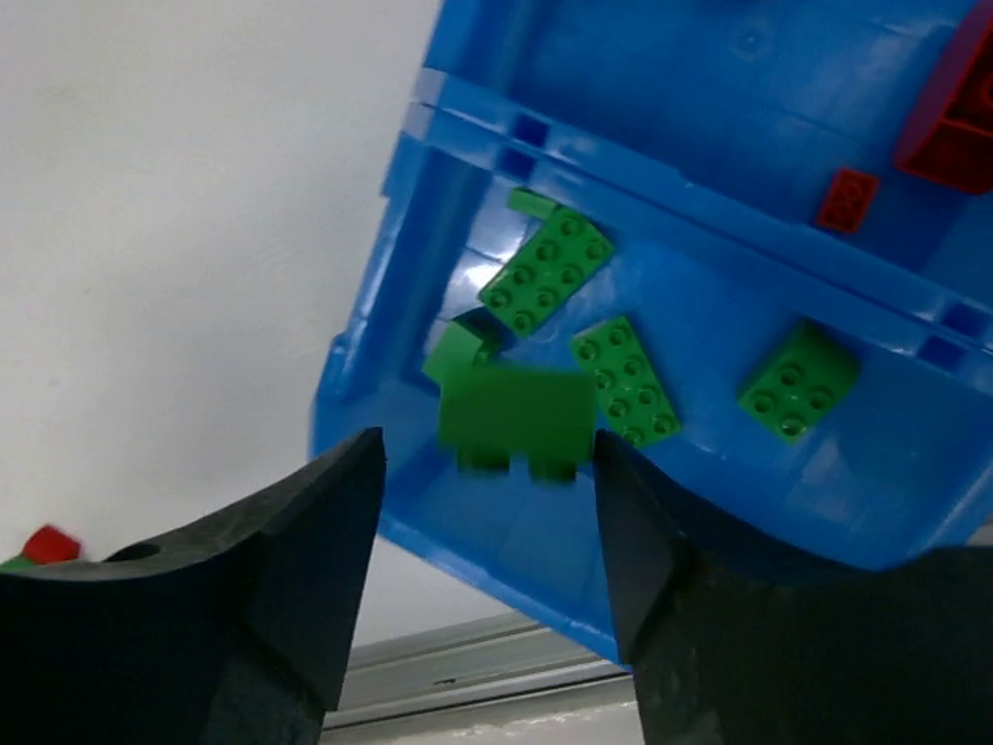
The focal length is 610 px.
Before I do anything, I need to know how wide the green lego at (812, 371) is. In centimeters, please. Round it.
5 centimeters
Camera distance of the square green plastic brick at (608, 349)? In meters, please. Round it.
0.30 meters
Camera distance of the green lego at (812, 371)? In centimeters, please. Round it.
27 centimeters
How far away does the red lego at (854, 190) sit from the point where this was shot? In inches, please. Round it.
10 inches
